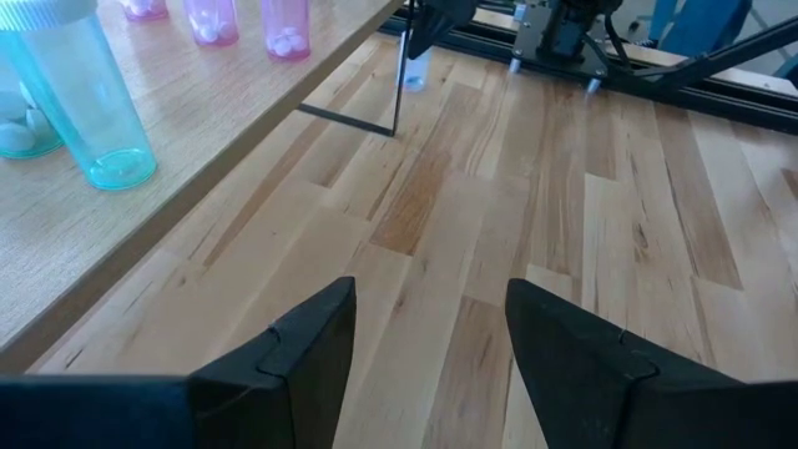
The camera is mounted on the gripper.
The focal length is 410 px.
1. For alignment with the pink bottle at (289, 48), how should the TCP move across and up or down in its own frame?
6.8 cm left, then 7.2 cm up.
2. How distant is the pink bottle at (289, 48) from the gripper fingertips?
Approx. 16.4 cm.
